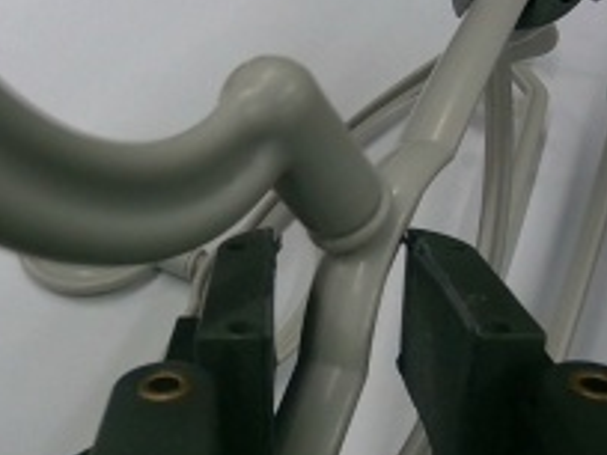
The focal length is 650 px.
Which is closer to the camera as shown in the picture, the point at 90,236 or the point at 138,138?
the point at 90,236

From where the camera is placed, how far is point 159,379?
0.234ft

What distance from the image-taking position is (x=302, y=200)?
0.287 feet

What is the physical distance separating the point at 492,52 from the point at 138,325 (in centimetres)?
16.9

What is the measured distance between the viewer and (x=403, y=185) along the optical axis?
0.322 ft

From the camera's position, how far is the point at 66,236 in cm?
6.1

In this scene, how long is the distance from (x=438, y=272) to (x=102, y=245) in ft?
0.159

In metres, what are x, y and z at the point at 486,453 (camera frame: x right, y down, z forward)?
(0.022, 0.027, 0.078)

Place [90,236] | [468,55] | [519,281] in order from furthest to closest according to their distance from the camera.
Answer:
1. [519,281]
2. [468,55]
3. [90,236]

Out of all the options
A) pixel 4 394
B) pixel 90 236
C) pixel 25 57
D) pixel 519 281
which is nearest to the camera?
pixel 90 236

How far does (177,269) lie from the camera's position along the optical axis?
0.257 metres

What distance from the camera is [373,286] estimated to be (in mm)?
96

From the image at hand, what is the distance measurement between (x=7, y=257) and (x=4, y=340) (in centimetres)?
4.1

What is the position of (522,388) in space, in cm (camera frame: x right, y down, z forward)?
(2.6, 1.9, 7.6)

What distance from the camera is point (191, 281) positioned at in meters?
0.253

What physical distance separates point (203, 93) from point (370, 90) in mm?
89

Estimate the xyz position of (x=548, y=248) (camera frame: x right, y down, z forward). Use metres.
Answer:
(0.106, 0.009, 0.280)

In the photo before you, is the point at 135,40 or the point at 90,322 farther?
the point at 135,40

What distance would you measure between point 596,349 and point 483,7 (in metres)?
0.166

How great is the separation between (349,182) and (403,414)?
15.9 cm

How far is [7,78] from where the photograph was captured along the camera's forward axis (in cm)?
33.9

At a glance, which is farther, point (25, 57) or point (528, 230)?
point (25, 57)

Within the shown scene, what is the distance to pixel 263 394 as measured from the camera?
0.075 metres
